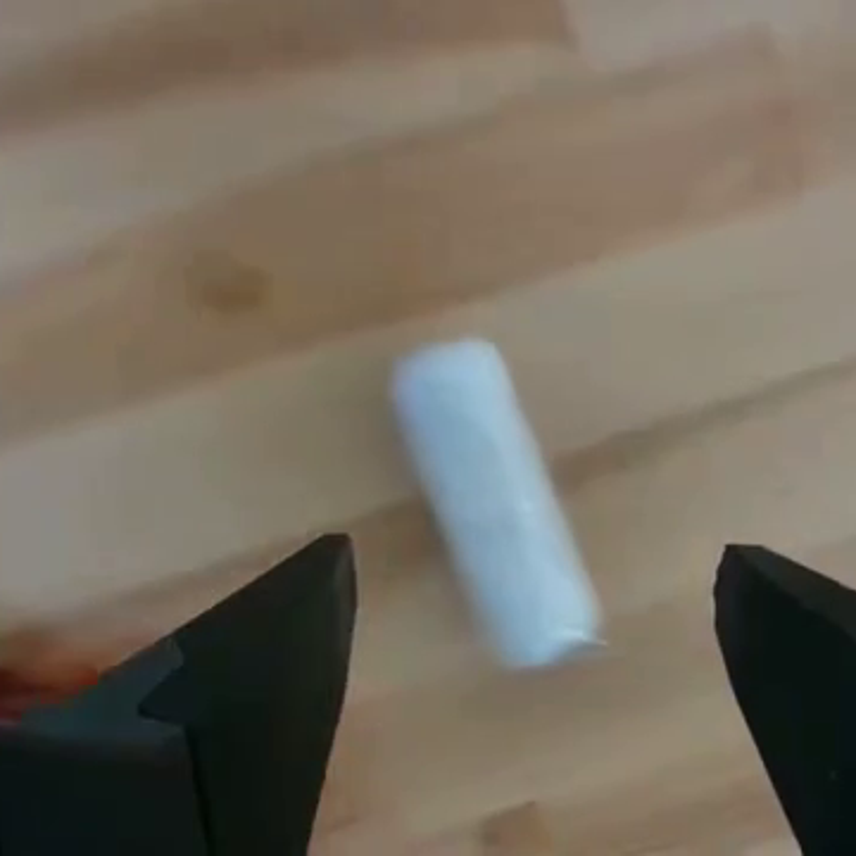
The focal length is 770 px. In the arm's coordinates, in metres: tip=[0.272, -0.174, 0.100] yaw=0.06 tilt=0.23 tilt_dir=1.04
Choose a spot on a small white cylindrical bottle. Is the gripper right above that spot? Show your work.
Small white cylindrical bottle: at (498, 502)
Going straight down, the gripper lands at: (467, 466)
Offset right in the image ≈ 0.008 m
Offset up in the image ≈ -0.008 m
Image right, in the arm's axes = (cos(yaw), sin(yaw)) = (cos(0.06), sin(0.06)) = (0.998, 0.060)
Image up, in the arm's axes = (-sin(yaw), cos(yaw)) = (-0.060, 0.998)
Move = offset right · image right + offset up · image up = 0.008 · (0.998, 0.060) + (-0.008) · (-0.060, 0.998) = (0.008, -0.008) m
New position = tip + move = (0.272, -0.174) + (0.008, -0.008) = (0.280, -0.182) m
Length of the move = √(0.008² + (-0.008)²) = 0.011 m
Lined up (within 0.02 m)? 0.011 < 0.02, so yes
